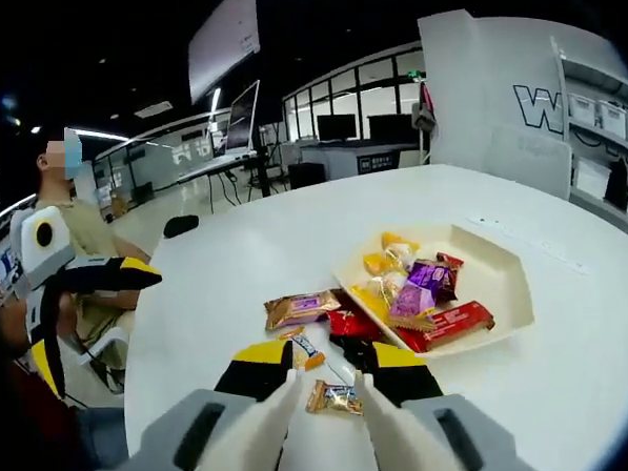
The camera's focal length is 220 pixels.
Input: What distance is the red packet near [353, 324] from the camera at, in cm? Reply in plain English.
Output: The distance from the camera to the red packet near [353, 324] is 17.1 centimetres.
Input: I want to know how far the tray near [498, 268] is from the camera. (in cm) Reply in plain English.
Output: The depth of the tray near [498, 268] is 20.1 centimetres.
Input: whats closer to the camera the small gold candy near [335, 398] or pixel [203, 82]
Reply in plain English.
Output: For the small gold candy near [335, 398] versus pixel [203, 82], closer to the camera is the small gold candy near [335, 398].
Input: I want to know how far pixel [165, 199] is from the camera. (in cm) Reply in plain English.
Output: The depth of pixel [165, 199] is 475.8 centimetres.
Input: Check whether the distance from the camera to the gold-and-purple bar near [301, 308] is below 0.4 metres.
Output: yep
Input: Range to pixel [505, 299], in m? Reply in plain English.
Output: The z-distance from the camera to pixel [505, 299] is 0.164 metres.
